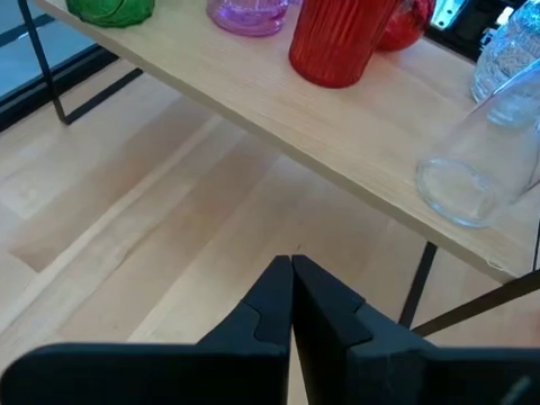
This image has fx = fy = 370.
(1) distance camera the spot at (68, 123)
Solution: about 38.0 cm
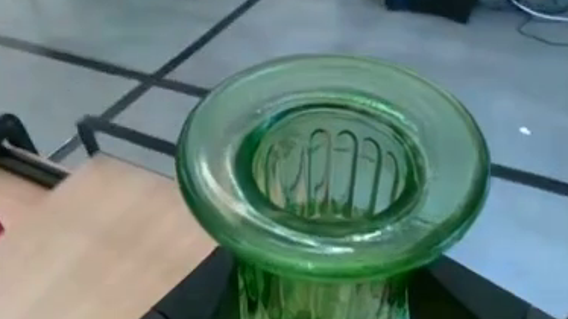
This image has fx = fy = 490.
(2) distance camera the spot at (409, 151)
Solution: about 8.7 cm
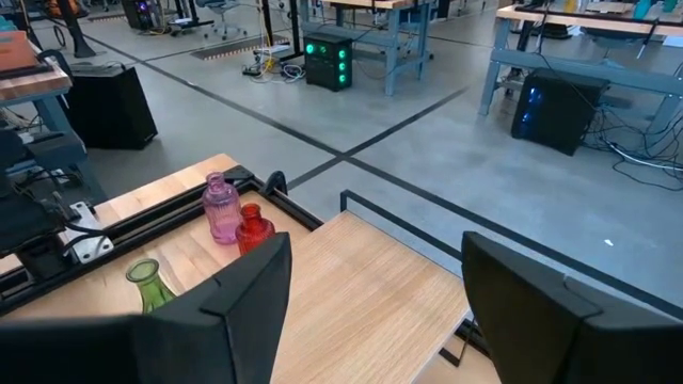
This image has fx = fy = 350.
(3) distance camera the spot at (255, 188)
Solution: about 74.6 cm
